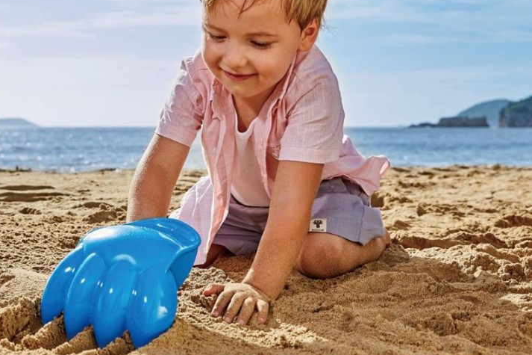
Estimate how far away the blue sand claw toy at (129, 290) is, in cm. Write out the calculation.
Opposite edges: (47, 281), (185, 280)
Actual size ≈ 12.8 cm
Apparent size = √((185 - 47)² + (281 - 280)²) = 138 px
Focal length ≈ 650 px
Depth = focal length × actual size / apparent size = 650 × 12.8 / 138 = 60.3 cm
